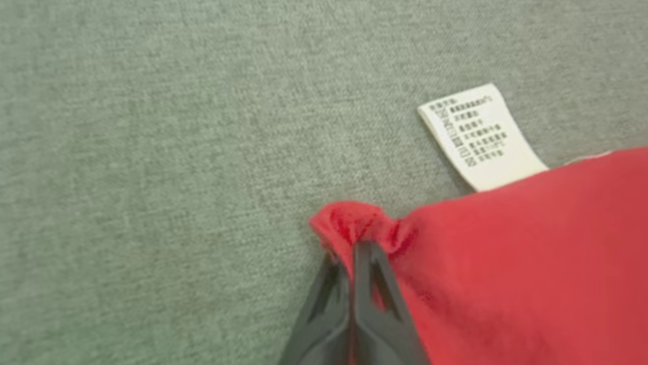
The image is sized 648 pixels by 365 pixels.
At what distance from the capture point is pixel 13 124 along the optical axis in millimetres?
105

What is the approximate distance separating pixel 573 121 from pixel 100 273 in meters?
0.137

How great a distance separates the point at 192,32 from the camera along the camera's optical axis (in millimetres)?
125

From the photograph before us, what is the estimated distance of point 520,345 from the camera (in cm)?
9.2

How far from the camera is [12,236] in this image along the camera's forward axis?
92 millimetres

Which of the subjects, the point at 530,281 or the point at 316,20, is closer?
the point at 530,281

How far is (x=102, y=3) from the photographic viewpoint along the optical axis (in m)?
0.126

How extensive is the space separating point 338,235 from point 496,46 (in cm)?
8.8

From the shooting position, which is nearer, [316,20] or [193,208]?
[193,208]

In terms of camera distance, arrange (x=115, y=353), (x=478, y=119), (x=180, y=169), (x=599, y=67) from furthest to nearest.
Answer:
(x=599, y=67)
(x=478, y=119)
(x=180, y=169)
(x=115, y=353)

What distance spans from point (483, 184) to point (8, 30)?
0.129 m

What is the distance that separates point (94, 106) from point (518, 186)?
0.109 metres

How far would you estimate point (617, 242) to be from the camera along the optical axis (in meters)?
0.109

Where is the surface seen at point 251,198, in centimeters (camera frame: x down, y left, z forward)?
(0.4, 1.7, 10.4)

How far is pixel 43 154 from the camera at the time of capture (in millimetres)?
102

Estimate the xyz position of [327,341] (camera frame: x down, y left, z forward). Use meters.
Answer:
(0.028, -0.001, 0.073)

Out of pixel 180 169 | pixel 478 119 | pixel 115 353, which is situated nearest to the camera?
pixel 115 353

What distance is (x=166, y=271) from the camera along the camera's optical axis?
9.3cm

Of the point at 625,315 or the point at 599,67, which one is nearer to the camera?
the point at 625,315

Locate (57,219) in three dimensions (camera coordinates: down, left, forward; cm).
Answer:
(0.8, 5.8, 9.5)

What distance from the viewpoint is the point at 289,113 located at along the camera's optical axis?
0.384 feet

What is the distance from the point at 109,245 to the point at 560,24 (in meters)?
0.158
